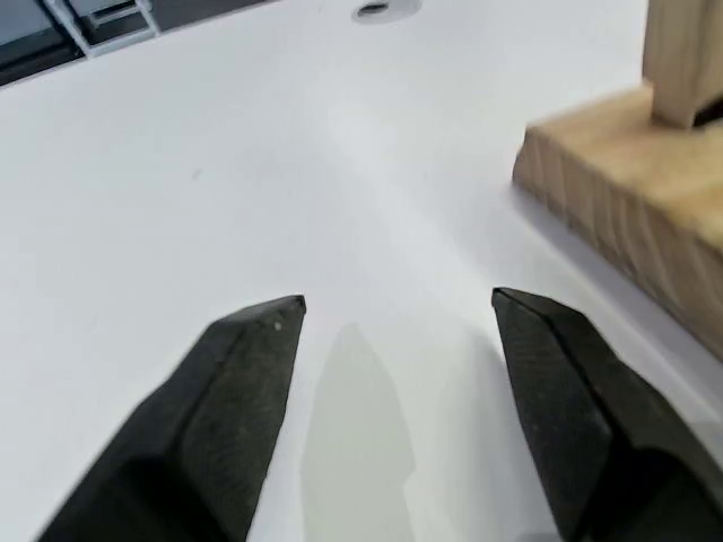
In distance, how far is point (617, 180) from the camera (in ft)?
0.363

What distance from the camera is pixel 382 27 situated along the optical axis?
0.296m

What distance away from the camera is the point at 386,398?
109mm

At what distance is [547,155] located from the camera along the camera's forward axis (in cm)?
13.5

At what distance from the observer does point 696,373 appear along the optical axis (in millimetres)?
100

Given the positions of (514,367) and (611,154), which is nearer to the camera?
(514,367)

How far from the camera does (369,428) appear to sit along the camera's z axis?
0.341ft

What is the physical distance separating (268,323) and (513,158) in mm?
148

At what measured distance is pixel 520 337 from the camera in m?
0.082

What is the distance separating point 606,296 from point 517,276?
1.15 inches

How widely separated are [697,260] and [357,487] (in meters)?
0.113

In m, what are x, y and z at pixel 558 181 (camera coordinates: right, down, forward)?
(0.072, -0.042, 0.134)

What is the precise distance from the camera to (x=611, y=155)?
4.64 inches

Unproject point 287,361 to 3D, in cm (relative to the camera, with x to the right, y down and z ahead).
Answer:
(-2.2, 1.8, 8.6)

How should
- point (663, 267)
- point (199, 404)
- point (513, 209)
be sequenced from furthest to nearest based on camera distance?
point (513, 209), point (663, 267), point (199, 404)

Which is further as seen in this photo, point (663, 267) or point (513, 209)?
point (513, 209)

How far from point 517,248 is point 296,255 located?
95 mm

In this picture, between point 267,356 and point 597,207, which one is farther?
point 597,207

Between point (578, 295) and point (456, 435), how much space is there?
0.218 feet

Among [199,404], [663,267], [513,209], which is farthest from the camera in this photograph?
[513,209]

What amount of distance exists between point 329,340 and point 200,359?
0.065 meters

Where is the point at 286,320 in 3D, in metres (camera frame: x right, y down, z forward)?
(-0.023, 0.008, 0.087)

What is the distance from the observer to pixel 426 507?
90 mm
